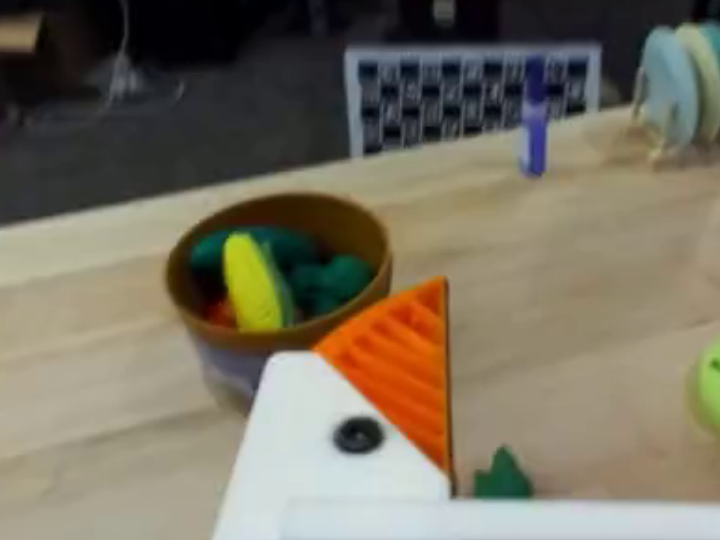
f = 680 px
**Question:** Which object lies further away from the lens, the surface at (88, 27) or the surface at (40, 488)?
**Answer:** Probably the surface at (88, 27).

**Question:** Say whether the surface at (466, 483) sits closer to the lens than the surface at (200, 125) does. Reply YES or NO.
**Answer:** YES

**Question:** Hey, which is nearer the camera, the surface at (92, 539) or the surface at (45, 43)?
**Answer:** Should be the surface at (92, 539).

**Question:** Could you estimate how far the surface at (683, 447) is from the camera? No need to be exact.
**Answer:** It's 402 mm away.

